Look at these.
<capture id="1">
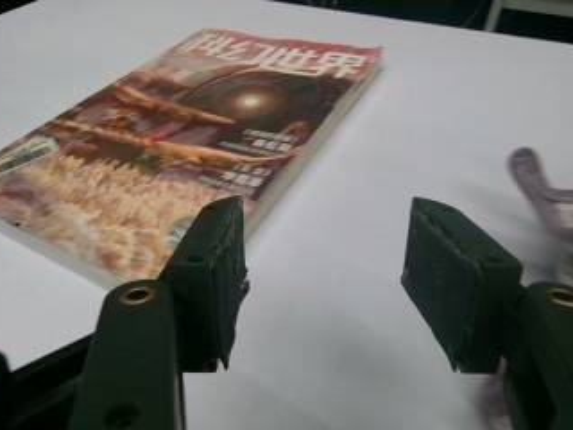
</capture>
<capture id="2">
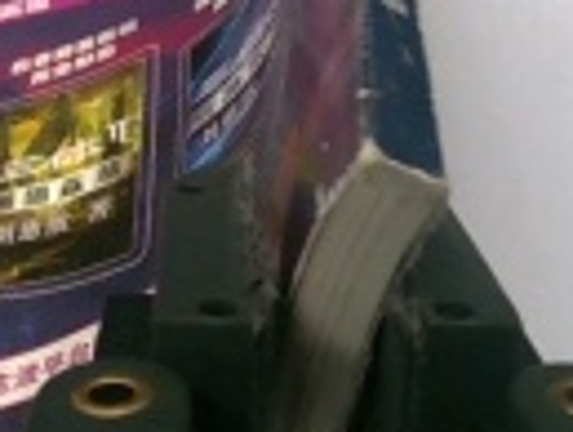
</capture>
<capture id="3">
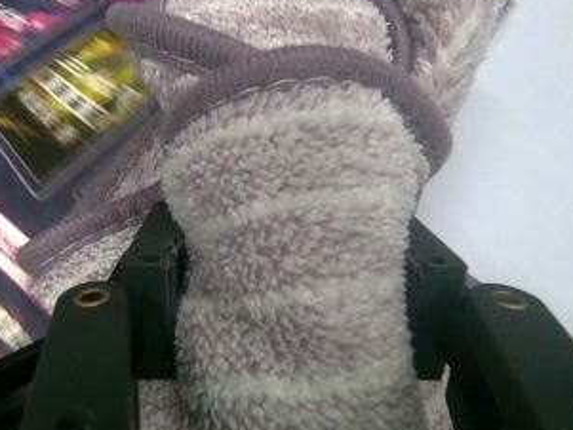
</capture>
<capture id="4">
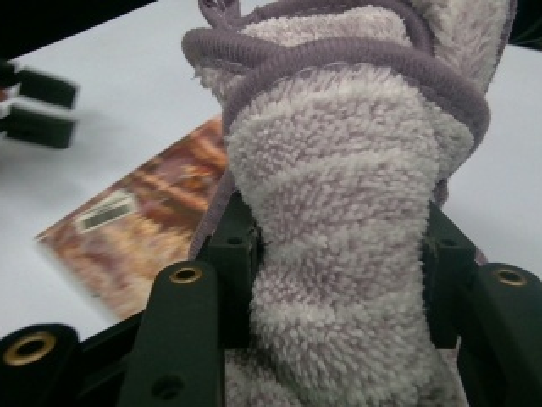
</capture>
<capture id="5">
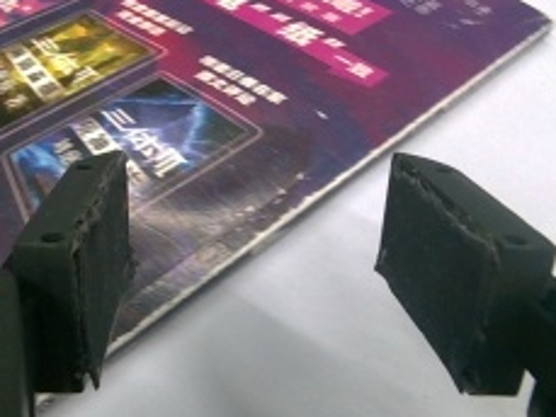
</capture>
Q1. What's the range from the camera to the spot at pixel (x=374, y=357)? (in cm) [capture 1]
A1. 15.6 cm

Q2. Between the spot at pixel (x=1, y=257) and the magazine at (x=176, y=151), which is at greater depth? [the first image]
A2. the magazine at (x=176, y=151)

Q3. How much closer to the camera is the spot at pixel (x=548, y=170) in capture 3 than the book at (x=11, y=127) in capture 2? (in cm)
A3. 5.3 cm

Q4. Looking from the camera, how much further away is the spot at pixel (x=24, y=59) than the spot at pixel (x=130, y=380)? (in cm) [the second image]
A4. 15.0 cm

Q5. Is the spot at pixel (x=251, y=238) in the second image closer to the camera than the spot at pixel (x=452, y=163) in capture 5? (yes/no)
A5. yes

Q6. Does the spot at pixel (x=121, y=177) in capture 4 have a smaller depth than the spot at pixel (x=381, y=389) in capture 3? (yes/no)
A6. no

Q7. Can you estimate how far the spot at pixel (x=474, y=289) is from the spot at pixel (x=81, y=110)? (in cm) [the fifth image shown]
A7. 12.8 cm

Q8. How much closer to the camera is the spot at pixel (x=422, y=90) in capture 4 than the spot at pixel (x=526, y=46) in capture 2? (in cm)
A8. 14.2 cm

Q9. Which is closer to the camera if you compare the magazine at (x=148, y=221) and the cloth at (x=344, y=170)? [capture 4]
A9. the cloth

